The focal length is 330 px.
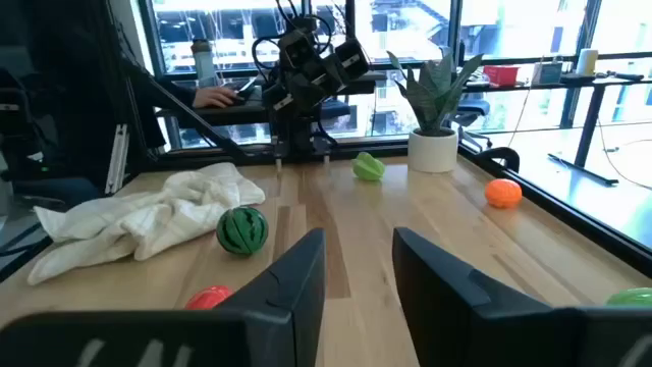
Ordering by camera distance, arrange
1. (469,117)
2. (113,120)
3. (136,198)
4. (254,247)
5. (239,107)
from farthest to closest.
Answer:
(469,117)
(239,107)
(113,120)
(136,198)
(254,247)

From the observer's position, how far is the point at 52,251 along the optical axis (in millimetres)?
441

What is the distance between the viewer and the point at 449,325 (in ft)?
0.213

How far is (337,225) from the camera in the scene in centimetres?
48.9

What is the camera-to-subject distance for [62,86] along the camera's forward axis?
756 mm

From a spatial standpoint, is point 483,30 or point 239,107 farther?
point 483,30

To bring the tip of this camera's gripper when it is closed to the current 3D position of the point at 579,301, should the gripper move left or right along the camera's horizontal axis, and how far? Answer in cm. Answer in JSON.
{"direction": "right", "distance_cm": 24.3}

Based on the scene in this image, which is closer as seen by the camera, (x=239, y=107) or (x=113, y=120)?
(x=113, y=120)

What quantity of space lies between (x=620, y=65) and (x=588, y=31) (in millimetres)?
443

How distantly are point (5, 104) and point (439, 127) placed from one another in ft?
2.903

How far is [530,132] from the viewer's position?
3.413 metres

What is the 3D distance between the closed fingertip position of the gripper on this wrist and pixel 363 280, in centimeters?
28.1

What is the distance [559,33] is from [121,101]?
12.657 ft

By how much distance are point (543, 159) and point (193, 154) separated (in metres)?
3.654

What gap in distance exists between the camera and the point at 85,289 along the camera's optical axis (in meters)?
0.368

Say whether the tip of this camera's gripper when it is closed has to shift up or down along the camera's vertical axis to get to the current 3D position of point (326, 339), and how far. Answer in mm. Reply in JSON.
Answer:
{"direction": "down", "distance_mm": 123}

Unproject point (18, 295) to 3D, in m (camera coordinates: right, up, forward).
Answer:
(-0.343, -0.122, 0.362)

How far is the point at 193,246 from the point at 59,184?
49.5 cm

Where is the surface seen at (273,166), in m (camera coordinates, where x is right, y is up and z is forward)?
(-0.124, 0.041, 0.744)

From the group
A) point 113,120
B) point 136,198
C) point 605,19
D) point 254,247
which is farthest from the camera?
point 605,19

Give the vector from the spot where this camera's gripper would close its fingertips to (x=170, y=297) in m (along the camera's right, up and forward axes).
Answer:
(-0.182, -0.103, 0.246)

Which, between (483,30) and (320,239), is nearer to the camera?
(320,239)

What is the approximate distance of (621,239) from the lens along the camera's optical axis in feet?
1.313

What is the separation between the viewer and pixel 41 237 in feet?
1.507

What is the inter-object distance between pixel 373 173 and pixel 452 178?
157mm

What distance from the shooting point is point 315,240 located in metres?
0.095

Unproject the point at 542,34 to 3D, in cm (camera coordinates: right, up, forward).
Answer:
(206.9, 146.1, 316.6)
